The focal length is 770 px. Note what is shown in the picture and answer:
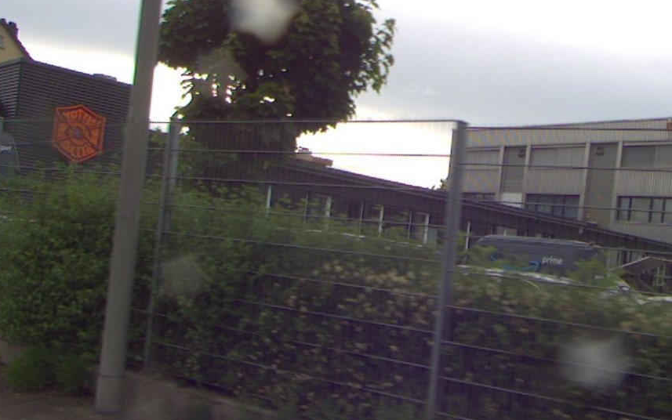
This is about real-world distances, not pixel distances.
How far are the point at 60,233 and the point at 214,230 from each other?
5.57ft

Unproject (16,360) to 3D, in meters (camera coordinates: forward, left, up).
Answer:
(6.55, 2.59, -1.19)

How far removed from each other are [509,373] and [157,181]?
3389mm

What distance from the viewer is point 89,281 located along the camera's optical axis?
20.9 ft

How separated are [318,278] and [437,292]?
0.82 metres

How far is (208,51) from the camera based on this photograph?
9.06 metres

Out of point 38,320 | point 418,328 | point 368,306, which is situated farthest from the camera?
point 38,320

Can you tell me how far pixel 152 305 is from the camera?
236 inches

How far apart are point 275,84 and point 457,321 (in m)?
4.76

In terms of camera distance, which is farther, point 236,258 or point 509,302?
point 236,258

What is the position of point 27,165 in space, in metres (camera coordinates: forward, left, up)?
(7.22, 2.70, 0.36)

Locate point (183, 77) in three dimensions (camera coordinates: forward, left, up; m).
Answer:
(8.80, 1.64, 1.38)

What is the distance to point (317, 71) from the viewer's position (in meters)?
8.87

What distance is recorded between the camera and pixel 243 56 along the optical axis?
29.8 feet

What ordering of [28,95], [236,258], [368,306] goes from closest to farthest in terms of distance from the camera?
[368,306] < [236,258] < [28,95]

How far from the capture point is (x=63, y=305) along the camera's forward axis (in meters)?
6.24

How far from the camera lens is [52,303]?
6.49 metres

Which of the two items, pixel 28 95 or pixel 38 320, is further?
pixel 28 95

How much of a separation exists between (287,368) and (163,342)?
3.61 ft

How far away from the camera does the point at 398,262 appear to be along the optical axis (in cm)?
521

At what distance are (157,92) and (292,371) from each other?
217 centimetres

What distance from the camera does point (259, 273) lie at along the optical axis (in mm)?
5376

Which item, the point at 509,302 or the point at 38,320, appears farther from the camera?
the point at 38,320
